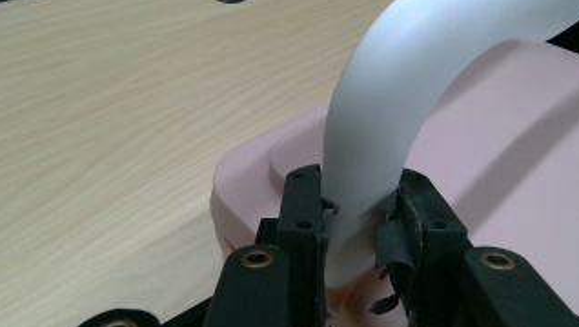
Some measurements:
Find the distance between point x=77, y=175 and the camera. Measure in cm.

Looks like 32.1 centimetres.

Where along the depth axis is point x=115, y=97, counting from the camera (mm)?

Close to 376 millimetres.

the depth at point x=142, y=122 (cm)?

It's roughly 36.1 centimetres from the lens.

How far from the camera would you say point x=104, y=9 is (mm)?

The camera is 452 millimetres from point x=104, y=9.

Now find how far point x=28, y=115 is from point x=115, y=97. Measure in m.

Roughly 0.069 metres.

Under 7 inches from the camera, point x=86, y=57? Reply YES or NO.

NO

